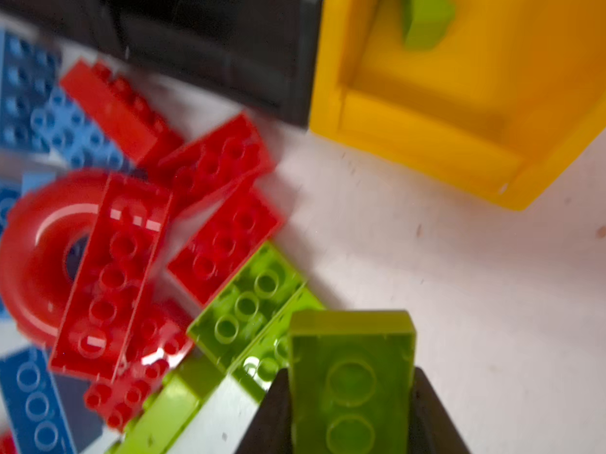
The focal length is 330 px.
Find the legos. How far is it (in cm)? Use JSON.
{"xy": [224, 235], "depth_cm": 18.8}
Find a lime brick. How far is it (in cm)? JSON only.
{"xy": [350, 390], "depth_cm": 9.1}
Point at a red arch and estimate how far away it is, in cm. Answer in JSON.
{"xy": [23, 264], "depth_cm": 17.0}
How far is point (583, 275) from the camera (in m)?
0.20
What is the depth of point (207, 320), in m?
0.18
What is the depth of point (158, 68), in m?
0.18
